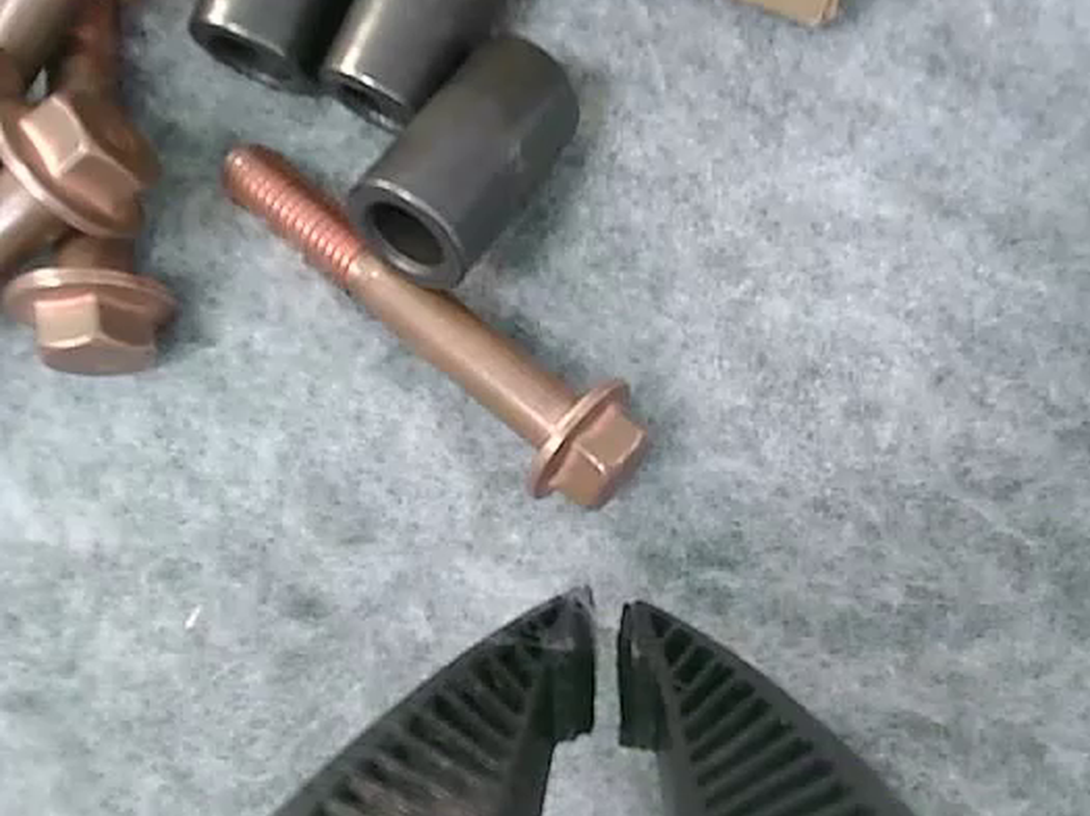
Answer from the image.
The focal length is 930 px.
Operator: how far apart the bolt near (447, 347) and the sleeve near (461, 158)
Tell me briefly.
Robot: About 1.0 inches.
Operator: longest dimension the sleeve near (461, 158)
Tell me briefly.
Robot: 1.4 inches end to end.
